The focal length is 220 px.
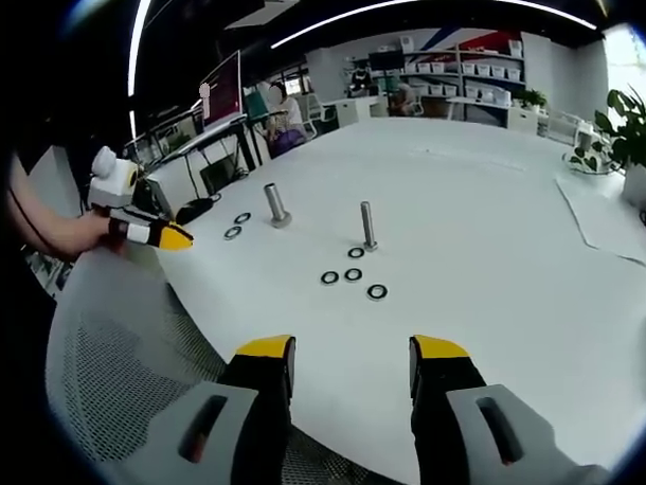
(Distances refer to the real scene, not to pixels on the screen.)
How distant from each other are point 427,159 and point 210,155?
85.91 inches

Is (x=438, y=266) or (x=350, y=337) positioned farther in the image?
(x=438, y=266)

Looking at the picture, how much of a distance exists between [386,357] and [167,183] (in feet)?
7.34

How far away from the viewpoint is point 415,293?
0.20 meters

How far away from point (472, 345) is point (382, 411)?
0.294 feet

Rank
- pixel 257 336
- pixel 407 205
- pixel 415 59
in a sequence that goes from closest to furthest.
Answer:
1. pixel 257 336
2. pixel 407 205
3. pixel 415 59

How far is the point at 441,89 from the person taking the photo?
3.41 metres

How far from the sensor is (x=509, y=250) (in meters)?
0.20

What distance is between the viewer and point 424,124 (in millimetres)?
779

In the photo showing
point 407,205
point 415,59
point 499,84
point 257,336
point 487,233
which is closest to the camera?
point 257,336

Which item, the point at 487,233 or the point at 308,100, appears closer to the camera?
the point at 487,233

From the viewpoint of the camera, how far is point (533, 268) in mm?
167

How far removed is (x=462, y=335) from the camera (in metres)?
0.15

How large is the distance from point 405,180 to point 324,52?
5.78m

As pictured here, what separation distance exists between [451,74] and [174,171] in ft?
16.61

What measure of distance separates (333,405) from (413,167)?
444mm

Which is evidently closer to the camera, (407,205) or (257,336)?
(257,336)

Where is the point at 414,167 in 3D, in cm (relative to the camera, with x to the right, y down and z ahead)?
(19.1, -15.8, 42.6)

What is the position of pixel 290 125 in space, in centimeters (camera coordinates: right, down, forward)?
(-39.0, -132.5, 228.9)

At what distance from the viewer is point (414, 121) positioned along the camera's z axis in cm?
85.7

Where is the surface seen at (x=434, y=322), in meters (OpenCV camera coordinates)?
(0.096, 0.070, 0.168)

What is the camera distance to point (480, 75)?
2.64 meters

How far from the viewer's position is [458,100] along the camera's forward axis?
6.664ft
